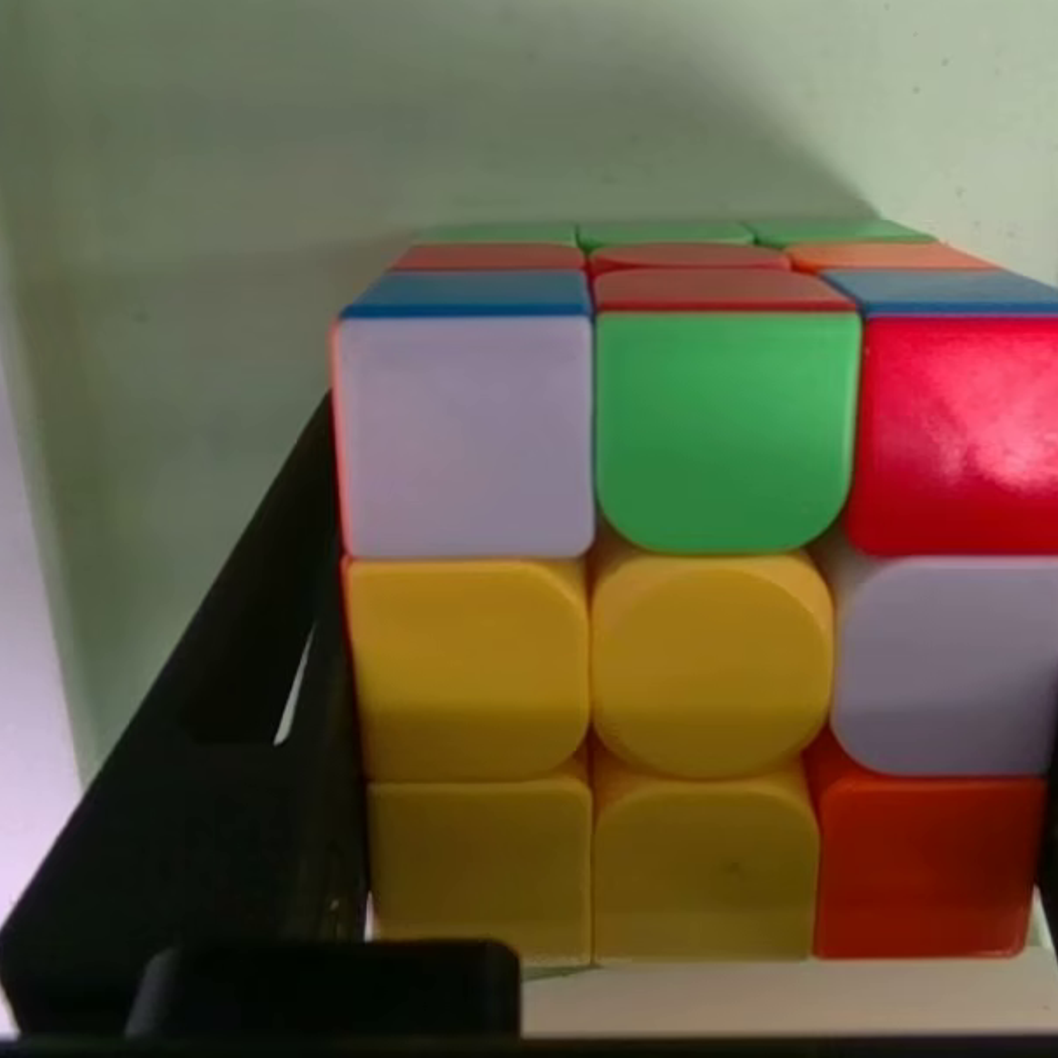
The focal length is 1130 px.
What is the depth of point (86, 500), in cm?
13.9
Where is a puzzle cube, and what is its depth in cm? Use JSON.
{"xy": [727, 348], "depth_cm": 8.3}
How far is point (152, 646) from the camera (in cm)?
14.4
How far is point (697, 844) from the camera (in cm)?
9.5
